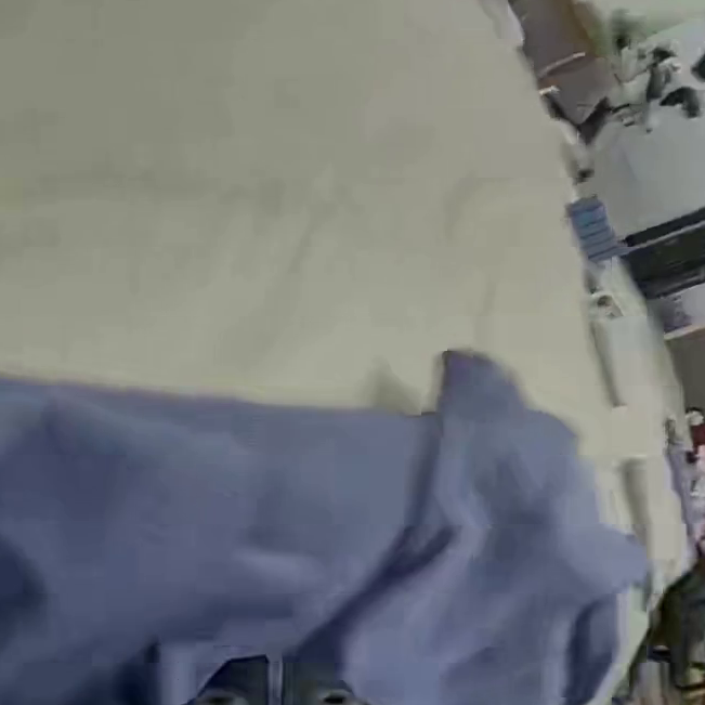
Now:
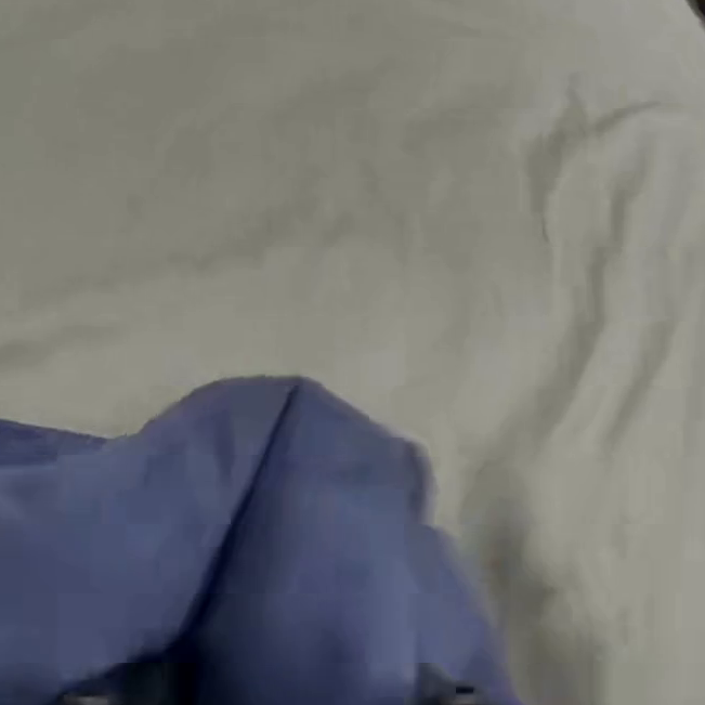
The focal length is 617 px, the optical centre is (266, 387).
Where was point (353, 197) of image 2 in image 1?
[327, 188]
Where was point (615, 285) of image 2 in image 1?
[492, 323]
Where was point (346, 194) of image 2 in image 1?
[322, 183]
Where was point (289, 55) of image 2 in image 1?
[283, 44]
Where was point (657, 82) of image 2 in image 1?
[520, 163]
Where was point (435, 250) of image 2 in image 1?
[381, 255]
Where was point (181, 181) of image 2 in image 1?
[202, 122]
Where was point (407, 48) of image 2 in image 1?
[363, 72]
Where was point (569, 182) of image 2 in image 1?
[464, 227]
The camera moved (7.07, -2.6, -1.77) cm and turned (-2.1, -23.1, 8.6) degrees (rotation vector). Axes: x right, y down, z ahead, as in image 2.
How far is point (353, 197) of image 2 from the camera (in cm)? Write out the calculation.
Same point in image 1: (327, 188)
Lens distortion: small
Corrected for the turn = (327, 188) rotated by (2.1, 23.1, -8.6) degrees = (567, 108)
Parallax in x = 567 - 353 = 214 px
Pixels from centre = 567 - 266 = 301 px
Depth = (focal length * move right - pixels from centre * move ahead) / parallax = (617 * 7.07 - 301 * (-1.77)) / 214 = (4362.19 - (-532.77)) / 214 = 4894.96 / 214 = 22.9 cm
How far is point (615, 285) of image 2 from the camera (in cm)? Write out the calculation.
Same point in image 1: (492, 323)
Lens distortion: too large to triangulate
Estimated depth ~ 28.8 cm
